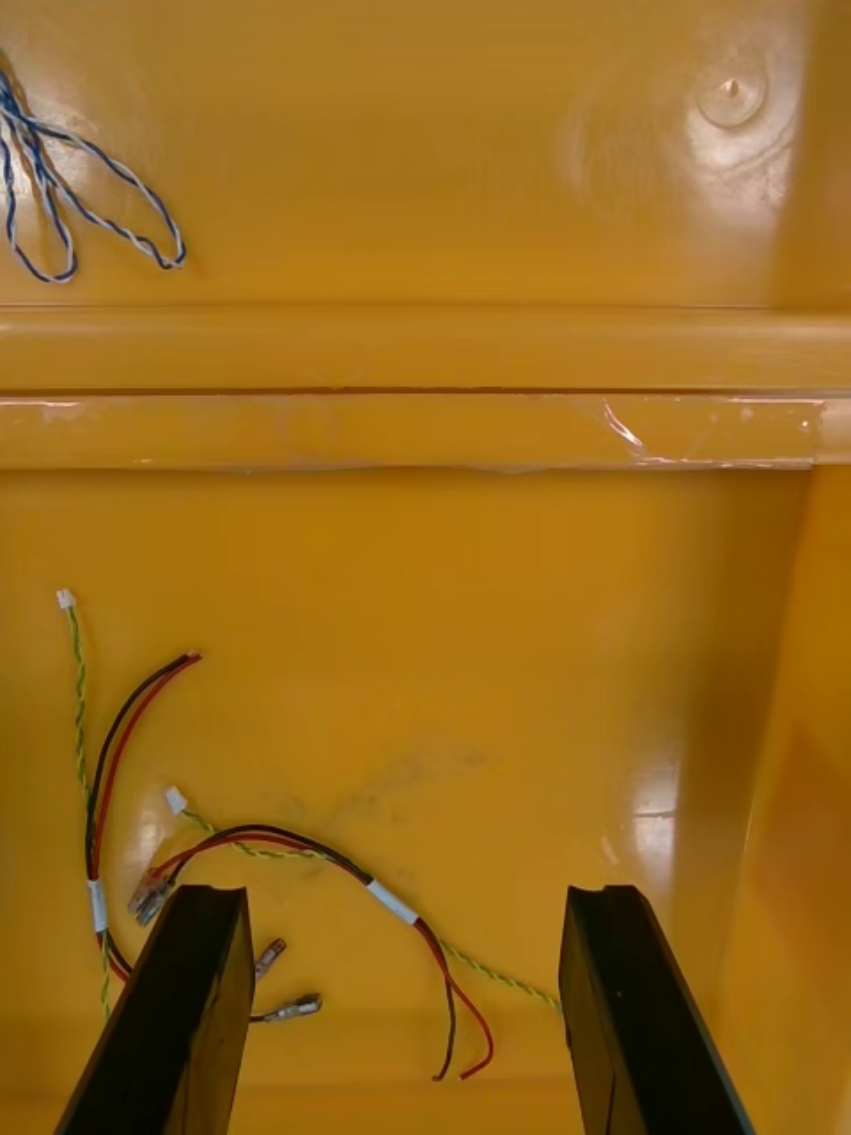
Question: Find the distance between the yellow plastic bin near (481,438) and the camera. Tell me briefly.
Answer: I'd say 5.8 inches.

